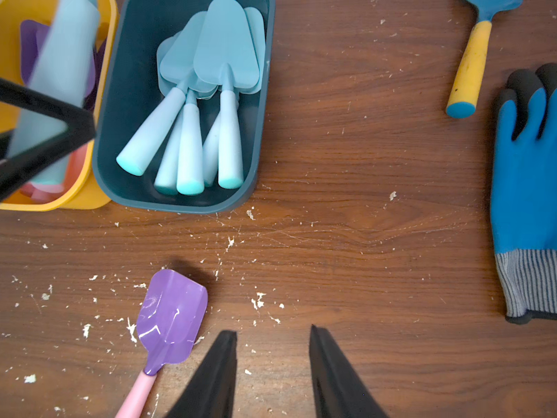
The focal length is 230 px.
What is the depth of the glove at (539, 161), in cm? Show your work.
Physical span ≈ 24.6 cm
Edge pixels: (539, 67), (539, 317)
Span in the image = 317 − 67 = 250 px
Depth = focal length × physical span / span in the image = 230 × 24.6 / 250 = 22.6 cm
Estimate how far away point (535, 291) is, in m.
0.223
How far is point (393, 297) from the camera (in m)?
0.247
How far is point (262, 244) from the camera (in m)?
0.269
